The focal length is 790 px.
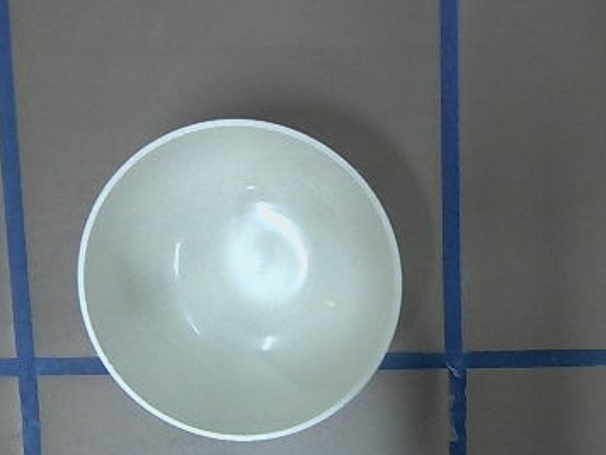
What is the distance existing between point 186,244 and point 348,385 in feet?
0.398

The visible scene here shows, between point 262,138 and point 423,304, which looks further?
point 423,304

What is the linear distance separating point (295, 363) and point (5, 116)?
207mm

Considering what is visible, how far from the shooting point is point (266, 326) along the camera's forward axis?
45.0 cm

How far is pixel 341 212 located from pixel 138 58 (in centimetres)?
13.9

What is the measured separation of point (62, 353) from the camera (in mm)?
461

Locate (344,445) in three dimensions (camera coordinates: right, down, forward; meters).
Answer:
(0.024, 0.125, 0.450)

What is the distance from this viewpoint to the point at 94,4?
44.5 cm

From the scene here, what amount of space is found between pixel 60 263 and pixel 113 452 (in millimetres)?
112

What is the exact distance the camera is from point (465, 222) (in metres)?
0.435

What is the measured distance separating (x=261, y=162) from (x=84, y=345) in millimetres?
150

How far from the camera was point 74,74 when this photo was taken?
44.9 cm

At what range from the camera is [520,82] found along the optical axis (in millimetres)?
426

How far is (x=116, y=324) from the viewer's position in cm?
40.2

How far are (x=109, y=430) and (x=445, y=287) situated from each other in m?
0.208

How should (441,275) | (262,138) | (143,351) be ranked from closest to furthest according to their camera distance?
(262,138) < (143,351) < (441,275)

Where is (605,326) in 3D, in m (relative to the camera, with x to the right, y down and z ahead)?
(0.170, 0.056, 0.429)

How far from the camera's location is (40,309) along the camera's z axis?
46.0 centimetres

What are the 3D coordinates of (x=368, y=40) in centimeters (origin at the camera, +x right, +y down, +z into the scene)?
(3.6, -10.2, 43.2)

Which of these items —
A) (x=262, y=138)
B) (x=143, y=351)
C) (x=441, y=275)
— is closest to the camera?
(x=262, y=138)

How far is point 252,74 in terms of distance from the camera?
17.35 inches

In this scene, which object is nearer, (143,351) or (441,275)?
(143,351)

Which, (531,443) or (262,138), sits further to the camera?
(531,443)
